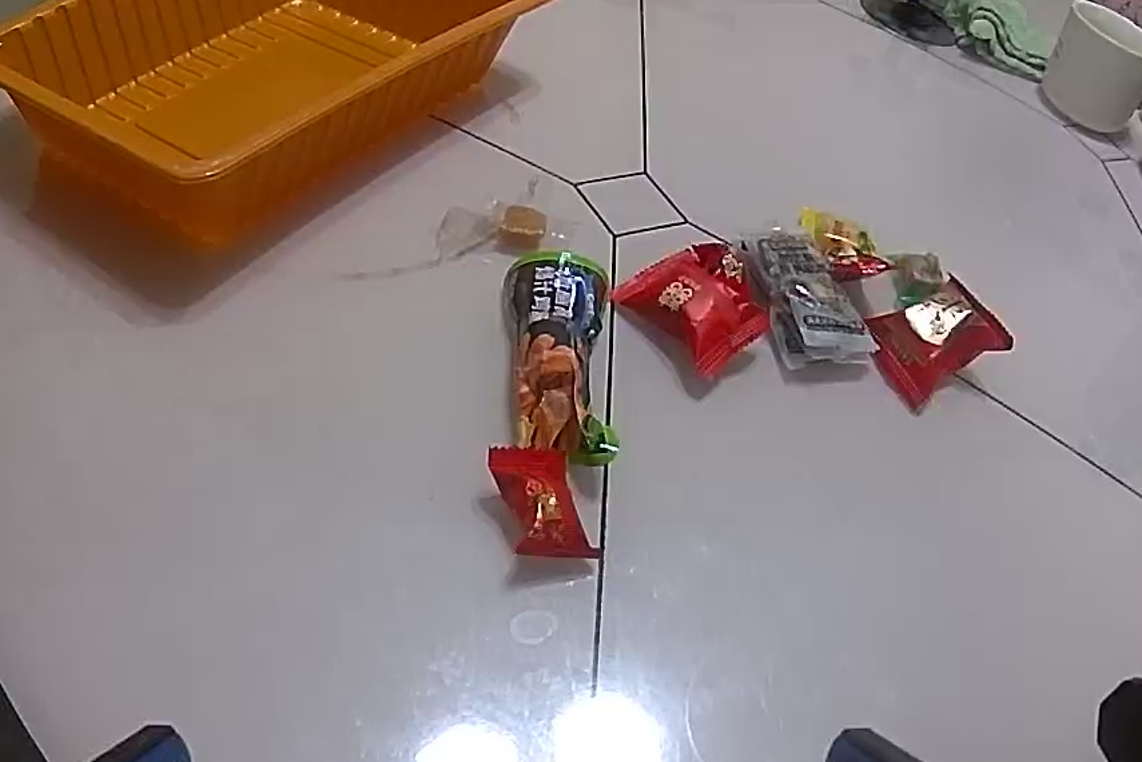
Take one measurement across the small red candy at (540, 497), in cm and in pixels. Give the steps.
Real size ≈ 4.3 cm
Edges: (526, 448), (558, 557)
Size in pixels = √((558 - 526)² + (557 - 448)²) = 114 px
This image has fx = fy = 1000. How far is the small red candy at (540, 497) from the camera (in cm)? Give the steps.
Distance from the camera = focal length · real size / size in pixels = 1000 · 4.3 / 114 = 37.7 cm
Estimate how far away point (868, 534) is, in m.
0.395
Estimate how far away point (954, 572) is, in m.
0.389
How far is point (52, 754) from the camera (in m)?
0.302
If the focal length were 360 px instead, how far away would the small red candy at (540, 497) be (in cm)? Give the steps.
Distance from the camera = focal length · real size / size in pixels = 360 · 4.3 / 114 = 13.6 cm
